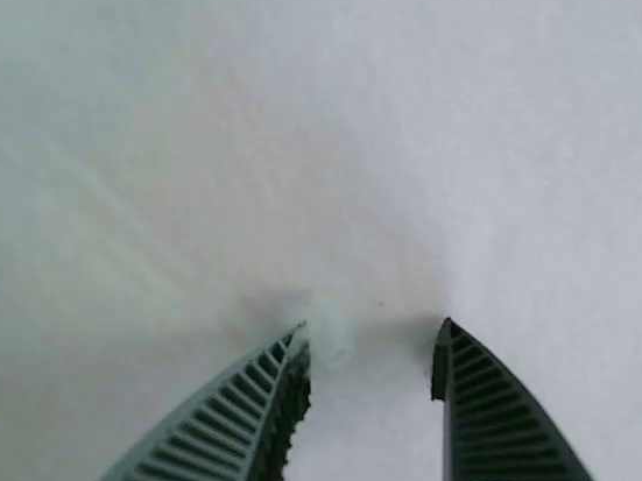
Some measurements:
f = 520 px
In camera coordinates, point (380, 4) has a depth of 14 cm.
Seen from the camera, point (493, 424) lies at a depth of 9 cm.
The Euclidean distance from point (305, 30) to point (514, 27) measures 6 cm.
Point (190, 135) sits 14 cm from the camera.
Measured in 3D, the distance from point (183, 61) to point (586, 151) is 11 cm.
Point (493, 424) and point (380, 4) are 11 cm apart.
